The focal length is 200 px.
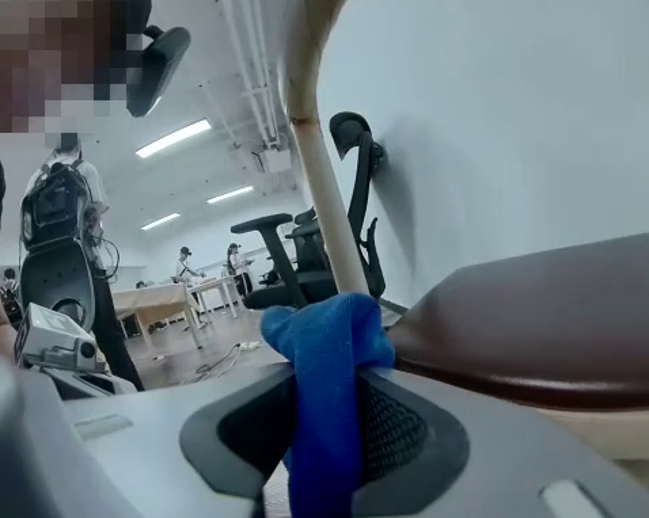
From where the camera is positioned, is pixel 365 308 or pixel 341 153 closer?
pixel 365 308

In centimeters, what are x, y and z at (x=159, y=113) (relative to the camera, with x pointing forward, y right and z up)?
(257.4, -289.7, 258.1)

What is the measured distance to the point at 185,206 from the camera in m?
4.88

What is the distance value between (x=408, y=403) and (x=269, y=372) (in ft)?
0.20

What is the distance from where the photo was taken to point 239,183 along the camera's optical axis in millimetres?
5189

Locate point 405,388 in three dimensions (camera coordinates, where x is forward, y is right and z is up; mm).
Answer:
(72, 33, -53)

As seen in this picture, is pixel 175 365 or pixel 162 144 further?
pixel 162 144

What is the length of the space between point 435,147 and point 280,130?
155.13 inches

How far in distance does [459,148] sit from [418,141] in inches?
7.97

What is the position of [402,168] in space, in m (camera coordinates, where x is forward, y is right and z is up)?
(0.838, 0.346, 0.404)

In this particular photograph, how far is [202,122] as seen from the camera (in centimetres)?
252.9

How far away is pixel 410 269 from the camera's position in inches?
41.05

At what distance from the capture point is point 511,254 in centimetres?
43.2

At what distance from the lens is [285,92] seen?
14.8cm

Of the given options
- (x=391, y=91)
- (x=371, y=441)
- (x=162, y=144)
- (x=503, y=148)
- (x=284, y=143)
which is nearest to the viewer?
(x=371, y=441)

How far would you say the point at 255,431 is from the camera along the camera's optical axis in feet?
0.21

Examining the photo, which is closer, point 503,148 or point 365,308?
point 365,308

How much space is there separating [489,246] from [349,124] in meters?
0.74

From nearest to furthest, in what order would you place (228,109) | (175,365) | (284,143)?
1. (175,365)
2. (228,109)
3. (284,143)

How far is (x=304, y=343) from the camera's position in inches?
3.74

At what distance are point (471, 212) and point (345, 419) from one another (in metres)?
0.67

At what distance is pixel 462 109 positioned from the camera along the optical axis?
1.404 ft

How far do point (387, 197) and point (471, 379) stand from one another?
107.0cm
